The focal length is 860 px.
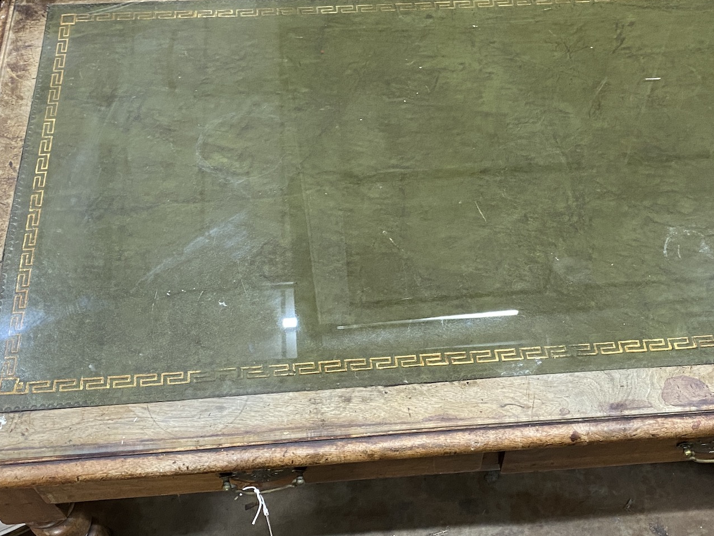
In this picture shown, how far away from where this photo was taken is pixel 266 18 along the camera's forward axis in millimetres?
1664

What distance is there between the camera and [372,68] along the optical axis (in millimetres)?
1589

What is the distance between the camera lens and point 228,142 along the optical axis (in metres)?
1.50

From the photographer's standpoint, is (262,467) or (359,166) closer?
(262,467)

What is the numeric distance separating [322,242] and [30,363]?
17.8 inches

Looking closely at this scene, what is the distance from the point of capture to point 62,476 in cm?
118

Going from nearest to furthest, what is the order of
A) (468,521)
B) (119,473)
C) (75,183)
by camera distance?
(119,473) < (75,183) < (468,521)

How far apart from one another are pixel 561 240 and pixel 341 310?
37 centimetres

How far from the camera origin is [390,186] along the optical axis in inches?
56.6

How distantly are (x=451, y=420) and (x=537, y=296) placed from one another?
0.80 ft

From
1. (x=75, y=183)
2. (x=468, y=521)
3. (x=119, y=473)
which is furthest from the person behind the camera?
(x=468, y=521)

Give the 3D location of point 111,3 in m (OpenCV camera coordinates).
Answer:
(-0.47, -0.51, 1.68)

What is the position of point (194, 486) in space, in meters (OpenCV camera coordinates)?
(-0.25, 0.33, 1.36)

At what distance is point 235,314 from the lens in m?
1.31

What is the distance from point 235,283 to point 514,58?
688mm

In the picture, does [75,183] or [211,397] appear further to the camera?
[75,183]

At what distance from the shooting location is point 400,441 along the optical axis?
1.17 meters

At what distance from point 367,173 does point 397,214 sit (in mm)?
105

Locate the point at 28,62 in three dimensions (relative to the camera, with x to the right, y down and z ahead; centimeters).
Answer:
(-59, -37, 159)

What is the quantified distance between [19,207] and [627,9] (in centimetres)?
117

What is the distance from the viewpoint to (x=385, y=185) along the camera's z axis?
1.44 m

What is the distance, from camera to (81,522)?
1.48 meters

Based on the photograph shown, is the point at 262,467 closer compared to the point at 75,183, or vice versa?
the point at 262,467
